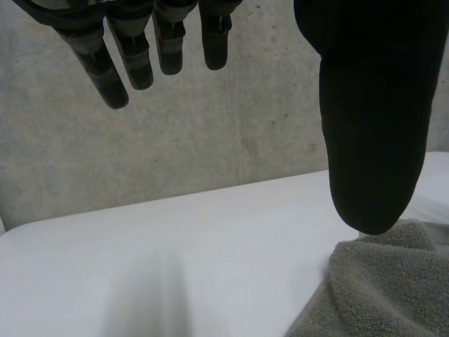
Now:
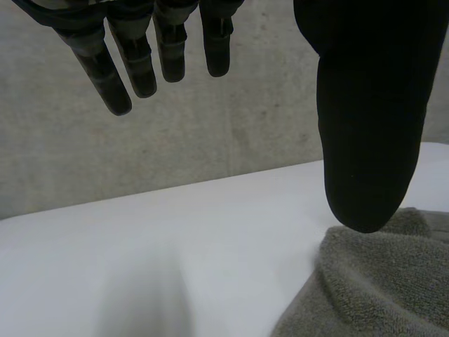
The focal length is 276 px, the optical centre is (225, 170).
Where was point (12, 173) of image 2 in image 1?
[31, 181]
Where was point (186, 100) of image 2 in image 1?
[198, 111]
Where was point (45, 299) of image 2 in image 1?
[64, 304]
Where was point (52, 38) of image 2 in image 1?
[71, 52]
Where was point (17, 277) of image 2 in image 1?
[37, 282]
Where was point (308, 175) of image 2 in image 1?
[318, 184]
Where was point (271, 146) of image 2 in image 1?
[280, 155]
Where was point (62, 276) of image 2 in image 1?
[79, 282]
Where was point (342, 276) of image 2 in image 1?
[350, 289]
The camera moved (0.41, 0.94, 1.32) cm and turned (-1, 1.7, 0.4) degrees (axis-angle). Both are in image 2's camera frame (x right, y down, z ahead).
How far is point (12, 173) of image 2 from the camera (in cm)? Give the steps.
Match in image 1: (31, 181)
Lens distortion: small
Corrected for the turn = (31, 181) rotated by (1, -1.7, -0.4) degrees = (19, 178)
Disparity in x = 19 - 12 = 7 px, too small to triangulate
Depth: about 59.4 cm
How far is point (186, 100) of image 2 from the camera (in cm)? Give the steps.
Match in image 1: (198, 111)
Lens distortion: small
Corrected for the turn = (198, 111) rotated by (1, -1.7, -0.4) degrees = (189, 106)
Disparity in y = 106 - 100 = 6 px, too small to triangulate
Depth: about 64.8 cm
